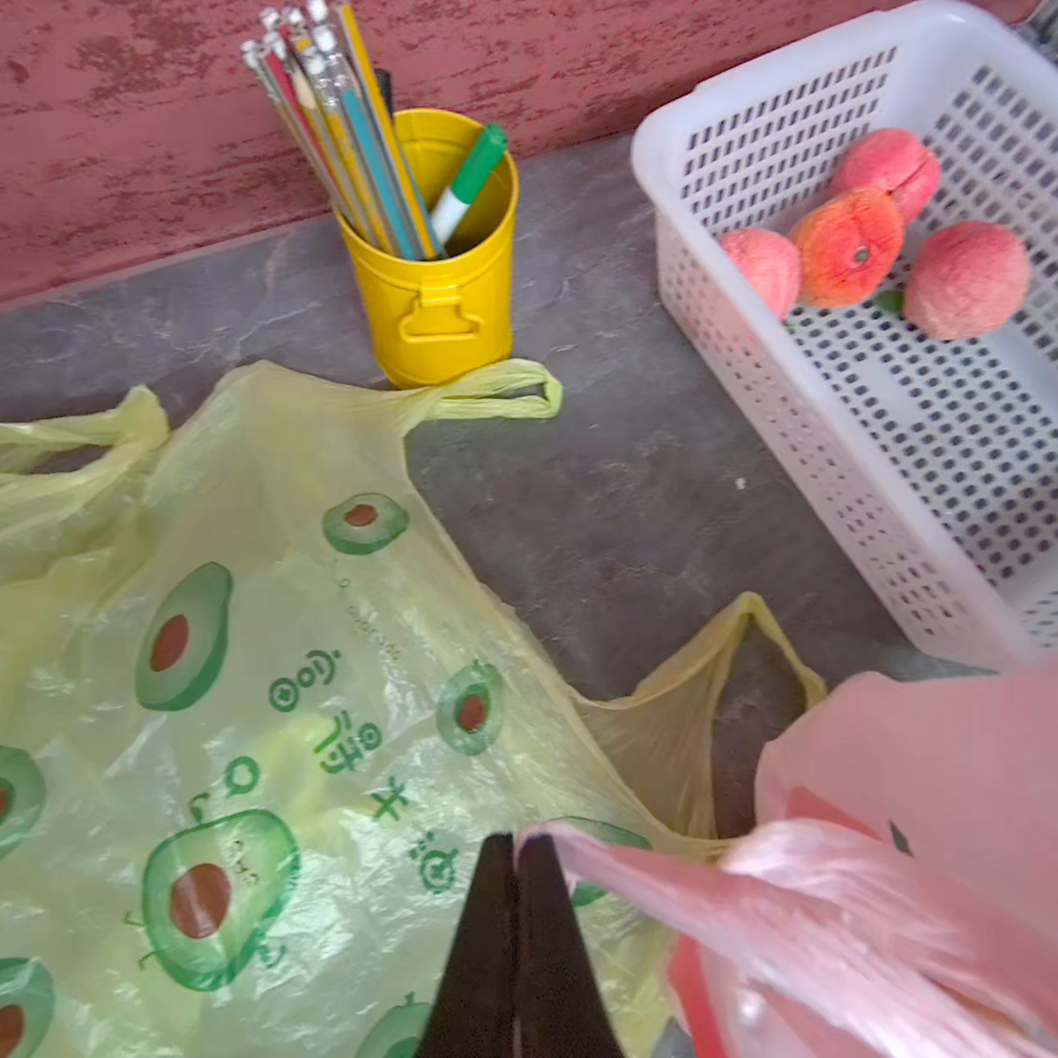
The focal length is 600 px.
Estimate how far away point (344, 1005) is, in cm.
25.0
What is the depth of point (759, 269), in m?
0.34
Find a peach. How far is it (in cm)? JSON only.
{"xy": [889, 163], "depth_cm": 38.4}
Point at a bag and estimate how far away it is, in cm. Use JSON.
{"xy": [183, 765], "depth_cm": 26.0}
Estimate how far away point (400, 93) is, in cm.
39.5
